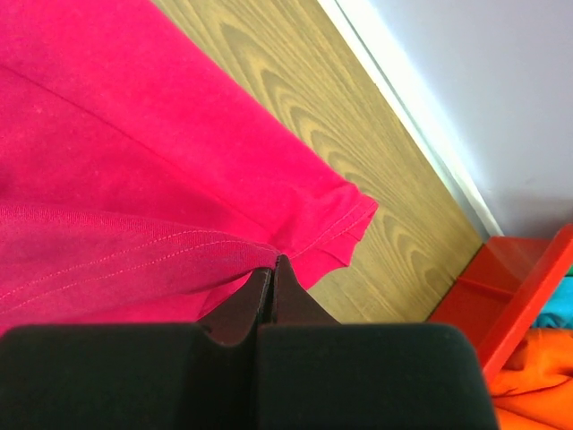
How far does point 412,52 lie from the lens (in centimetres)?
25.3

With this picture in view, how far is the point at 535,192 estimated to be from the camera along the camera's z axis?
0.273m

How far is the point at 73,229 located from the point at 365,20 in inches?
9.15

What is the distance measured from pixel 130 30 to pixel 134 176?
3.08 inches

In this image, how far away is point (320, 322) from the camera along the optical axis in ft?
0.257

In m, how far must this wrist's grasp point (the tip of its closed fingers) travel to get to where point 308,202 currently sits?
0.081

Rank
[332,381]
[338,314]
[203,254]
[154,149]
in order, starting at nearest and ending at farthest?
[332,381]
[203,254]
[154,149]
[338,314]

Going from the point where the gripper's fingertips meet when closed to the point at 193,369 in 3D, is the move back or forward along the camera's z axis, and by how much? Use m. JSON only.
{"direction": "back", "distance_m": 0.110}

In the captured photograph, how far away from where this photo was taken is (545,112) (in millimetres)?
218

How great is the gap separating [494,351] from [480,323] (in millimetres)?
36

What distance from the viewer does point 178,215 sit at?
208 mm

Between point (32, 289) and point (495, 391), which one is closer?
point (32, 289)

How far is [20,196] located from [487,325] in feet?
0.988

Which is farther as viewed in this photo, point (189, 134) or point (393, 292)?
point (393, 292)

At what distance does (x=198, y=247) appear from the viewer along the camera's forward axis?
0.169 meters

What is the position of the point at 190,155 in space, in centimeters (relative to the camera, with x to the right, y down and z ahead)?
(-5.8, -3.6, 20.5)

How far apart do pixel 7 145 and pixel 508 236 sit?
37.4 cm

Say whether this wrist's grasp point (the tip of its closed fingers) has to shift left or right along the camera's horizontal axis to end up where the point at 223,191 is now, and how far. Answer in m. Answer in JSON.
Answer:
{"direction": "left", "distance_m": 0.033}

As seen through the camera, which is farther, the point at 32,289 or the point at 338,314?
the point at 338,314

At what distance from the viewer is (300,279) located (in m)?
0.242

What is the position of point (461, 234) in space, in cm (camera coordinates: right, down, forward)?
(15.0, 1.5, 30.4)

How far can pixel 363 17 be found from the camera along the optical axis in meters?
0.248

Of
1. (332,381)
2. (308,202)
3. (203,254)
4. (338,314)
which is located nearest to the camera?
(332,381)

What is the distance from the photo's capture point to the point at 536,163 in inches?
9.92

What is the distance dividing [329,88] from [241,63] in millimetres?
64

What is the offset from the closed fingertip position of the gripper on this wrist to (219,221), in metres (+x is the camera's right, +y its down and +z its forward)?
(-0.036, -0.017, 0.066)

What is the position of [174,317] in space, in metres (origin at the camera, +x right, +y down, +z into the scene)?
(-0.069, 0.060, 0.209)
